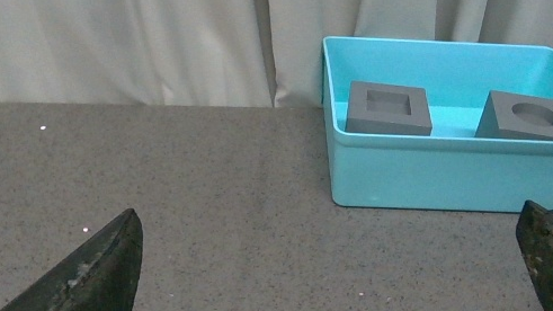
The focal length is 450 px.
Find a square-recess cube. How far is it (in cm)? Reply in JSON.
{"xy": [383, 108], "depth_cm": 51.7}
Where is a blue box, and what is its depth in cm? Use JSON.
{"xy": [451, 169], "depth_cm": 44.7}
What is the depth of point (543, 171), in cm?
44.4
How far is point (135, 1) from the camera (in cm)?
57.4
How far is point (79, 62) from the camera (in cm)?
61.7
